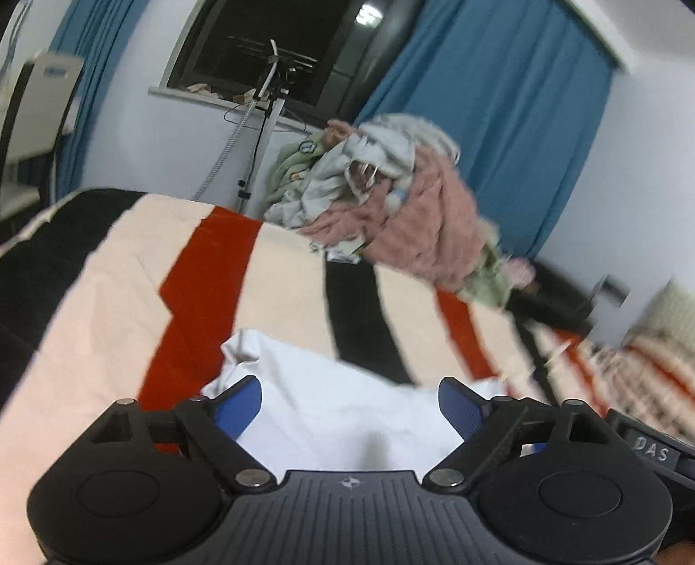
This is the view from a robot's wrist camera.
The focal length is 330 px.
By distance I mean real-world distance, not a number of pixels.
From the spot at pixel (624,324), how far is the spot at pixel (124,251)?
193.7 cm or so.
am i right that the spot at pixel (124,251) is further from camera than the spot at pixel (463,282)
no
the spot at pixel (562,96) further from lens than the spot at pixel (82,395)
yes
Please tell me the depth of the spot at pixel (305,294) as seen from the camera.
41.0 cm, roughly.
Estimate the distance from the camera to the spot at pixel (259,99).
Roughly 112.6 cm from the viewpoint.
